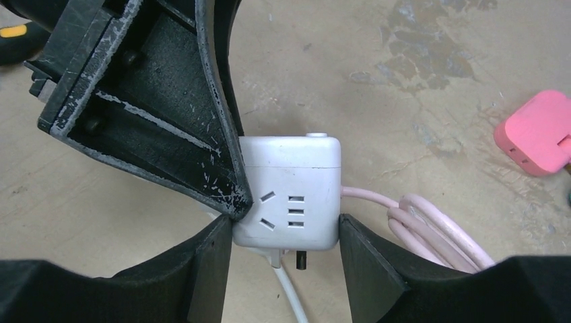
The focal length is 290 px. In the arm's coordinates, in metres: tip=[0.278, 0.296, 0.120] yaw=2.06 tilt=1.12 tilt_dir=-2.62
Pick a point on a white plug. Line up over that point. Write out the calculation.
White plug: pixel (292, 164)
Going straight down, the gripper lands at: (287, 217)
Offset right in the picture ≈ 0.004 m
Offset up in the picture ≈ 0.022 m
Picture right, in the arm's axes = (cos(yaw), sin(yaw)) = (cos(2.06), sin(2.06)) = (-0.470, 0.883)
Picture up, in the arm's axes = (-sin(yaw), cos(yaw)) = (-0.883, -0.470)
Move = offset right × picture right + offset up × picture up = 0.004 × (-0.470, 0.883) + 0.022 × (-0.883, -0.470) = (-0.021, -0.007) m
Target = tip + move = (0.278, 0.296) + (-0.021, -0.007) = (0.257, 0.289) m
Distance to move = √((-0.021)² + (-0.007)²) = 0.022 m
Already lined up (within 0.02 m)? 0.022 ≥ 0.02, so no
